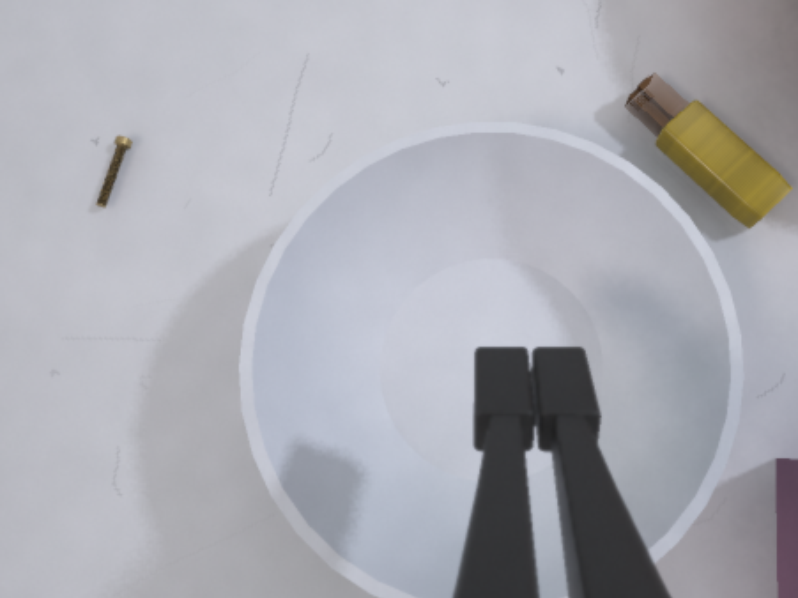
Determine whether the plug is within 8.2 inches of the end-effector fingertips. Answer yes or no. yes
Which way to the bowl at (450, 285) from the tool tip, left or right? left
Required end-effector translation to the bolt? left: 4.8 inches, up: 0.4 inches, forward: 3.5 inches
